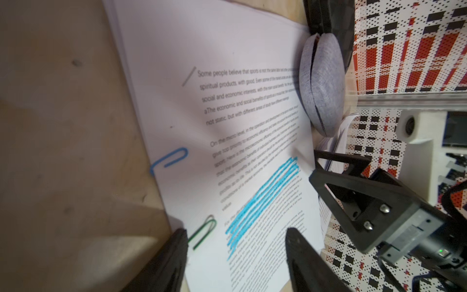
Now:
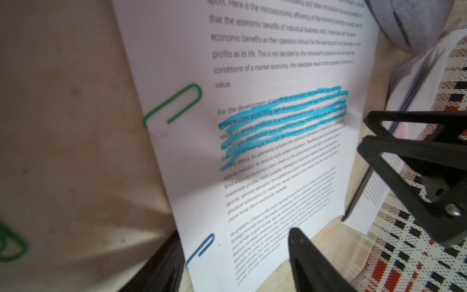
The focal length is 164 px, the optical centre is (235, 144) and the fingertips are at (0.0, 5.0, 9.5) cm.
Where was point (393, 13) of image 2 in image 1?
[314, 106]
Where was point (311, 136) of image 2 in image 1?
[278, 198]
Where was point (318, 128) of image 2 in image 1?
[281, 190]
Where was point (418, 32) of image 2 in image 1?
[328, 122]
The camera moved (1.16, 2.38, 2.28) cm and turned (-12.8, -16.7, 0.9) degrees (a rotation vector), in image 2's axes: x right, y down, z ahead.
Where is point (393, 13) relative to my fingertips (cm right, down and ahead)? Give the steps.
Match in image 1: (314, 106)
Lens distortion: small, but non-square pixels can throw off triangulation
Depth by eye ≈ 13.3 cm
Right of the camera ≈ 12.8 cm
Down from the camera ≈ -10.0 cm
Offset = (right, down, depth) - fingertips = (12.8, -10.0, 13.3) - (0.0, 5.0, 9.5) = (12.8, -15.0, 3.8) cm
Between the fingers? no
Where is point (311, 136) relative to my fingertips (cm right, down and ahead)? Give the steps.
Match in image 1: (278, 198)
Lens distortion: small, but non-square pixels can throw off triangulation
Depth by eye ≈ 14.0 cm
Right of the camera = (x - centre x) · depth / focal length = (311 - 235) · 14.0 / 164 = 6.5 cm
Down from the camera = (y - centre y) · depth / focal length = (136 - 144) · 14.0 / 164 = -0.7 cm
Offset = (right, down, depth) - fingertips = (6.5, -0.7, 14.0) - (0.0, 5.0, 9.5) = (6.5, -5.7, 4.5) cm
Between the fingers? no
